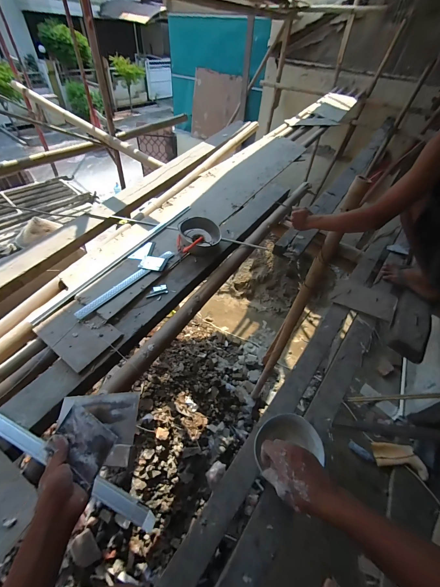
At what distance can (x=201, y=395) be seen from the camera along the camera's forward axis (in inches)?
88.13

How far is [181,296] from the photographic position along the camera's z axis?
1010 millimetres

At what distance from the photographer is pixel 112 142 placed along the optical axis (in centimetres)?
184.2

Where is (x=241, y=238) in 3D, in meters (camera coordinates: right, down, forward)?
(0.108, -0.282, 1.237)

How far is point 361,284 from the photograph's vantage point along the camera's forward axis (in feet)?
3.39

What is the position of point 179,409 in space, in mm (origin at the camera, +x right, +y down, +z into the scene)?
(-337, 959, 2009)

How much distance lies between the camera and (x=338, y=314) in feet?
3.03

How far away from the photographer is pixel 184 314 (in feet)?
3.06

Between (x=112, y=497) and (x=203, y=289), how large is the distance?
69.5 centimetres

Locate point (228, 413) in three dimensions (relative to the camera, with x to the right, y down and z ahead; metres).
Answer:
(0.082, 1.183, 2.402)

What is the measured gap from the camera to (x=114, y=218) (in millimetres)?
1224

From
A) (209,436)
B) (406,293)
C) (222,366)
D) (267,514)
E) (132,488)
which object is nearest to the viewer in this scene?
(267,514)

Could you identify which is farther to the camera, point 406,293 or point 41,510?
point 406,293

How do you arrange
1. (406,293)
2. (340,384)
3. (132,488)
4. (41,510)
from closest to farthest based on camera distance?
(41,510) < (340,384) < (406,293) < (132,488)

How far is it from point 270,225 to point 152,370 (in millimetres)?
1505

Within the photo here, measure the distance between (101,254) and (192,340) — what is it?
1948mm

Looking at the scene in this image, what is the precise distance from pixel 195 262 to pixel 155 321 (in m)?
0.33

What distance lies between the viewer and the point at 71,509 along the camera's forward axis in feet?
1.20

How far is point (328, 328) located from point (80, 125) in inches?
90.48

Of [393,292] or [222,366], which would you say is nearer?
[393,292]

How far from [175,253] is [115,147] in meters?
1.35

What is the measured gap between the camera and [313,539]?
1.81 m

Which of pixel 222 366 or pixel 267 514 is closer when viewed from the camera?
pixel 267 514
